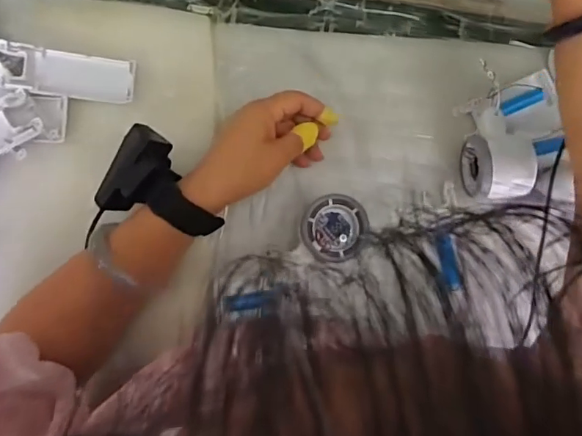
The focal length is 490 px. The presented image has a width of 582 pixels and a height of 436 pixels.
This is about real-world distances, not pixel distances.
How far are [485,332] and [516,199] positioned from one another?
122mm

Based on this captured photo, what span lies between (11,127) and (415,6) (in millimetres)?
386

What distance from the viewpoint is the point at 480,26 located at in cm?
47.0

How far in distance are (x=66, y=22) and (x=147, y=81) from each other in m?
0.09

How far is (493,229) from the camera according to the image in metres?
0.44

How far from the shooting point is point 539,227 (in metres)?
0.41

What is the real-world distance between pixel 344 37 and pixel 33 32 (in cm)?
27.9

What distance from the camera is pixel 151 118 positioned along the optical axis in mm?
436

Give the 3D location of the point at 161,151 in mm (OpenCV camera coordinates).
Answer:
(-104, -54, 400)

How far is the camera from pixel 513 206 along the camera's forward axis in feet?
1.41

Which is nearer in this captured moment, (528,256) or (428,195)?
(528,256)

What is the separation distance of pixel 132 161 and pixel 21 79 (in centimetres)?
12.7

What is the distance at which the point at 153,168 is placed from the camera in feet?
1.30

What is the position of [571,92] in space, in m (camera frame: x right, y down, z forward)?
(0.208, -0.093, 0.344)

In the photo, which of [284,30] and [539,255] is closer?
[539,255]

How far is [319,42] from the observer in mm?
469

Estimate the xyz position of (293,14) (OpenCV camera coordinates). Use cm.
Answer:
(0.3, -19.9, 46.6)

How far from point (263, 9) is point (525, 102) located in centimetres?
26.7

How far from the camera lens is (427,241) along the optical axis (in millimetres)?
464

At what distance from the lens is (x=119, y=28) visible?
1.455 ft

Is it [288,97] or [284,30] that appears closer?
[288,97]
